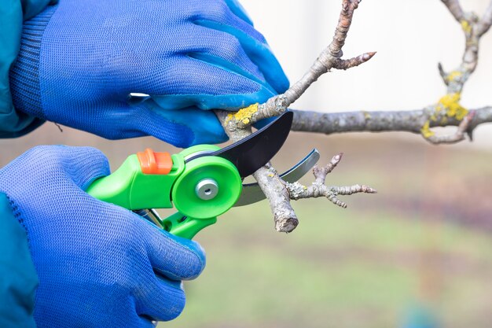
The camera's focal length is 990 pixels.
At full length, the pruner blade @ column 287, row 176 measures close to 2.5 in.
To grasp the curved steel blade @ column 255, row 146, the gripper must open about 0.8 in.
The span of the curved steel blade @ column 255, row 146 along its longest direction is 2.7 in.
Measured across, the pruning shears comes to 1.9 in.
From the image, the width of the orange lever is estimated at 0.5 in.
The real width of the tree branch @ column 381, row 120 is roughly 0.6 in.
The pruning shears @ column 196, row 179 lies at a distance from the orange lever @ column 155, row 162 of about 1.1 in.
